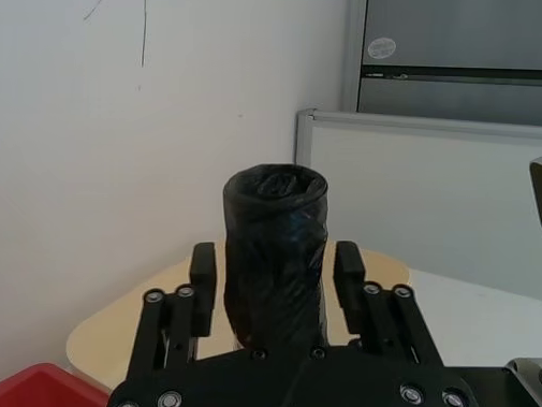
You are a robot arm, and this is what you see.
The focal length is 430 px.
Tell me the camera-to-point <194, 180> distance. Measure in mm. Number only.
587
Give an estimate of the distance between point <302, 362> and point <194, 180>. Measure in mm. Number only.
497
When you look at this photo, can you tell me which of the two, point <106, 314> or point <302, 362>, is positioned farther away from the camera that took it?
point <106, 314>
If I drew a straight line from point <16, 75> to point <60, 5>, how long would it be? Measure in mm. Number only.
78
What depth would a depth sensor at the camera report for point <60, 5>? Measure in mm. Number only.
384
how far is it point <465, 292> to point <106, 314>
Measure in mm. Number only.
473
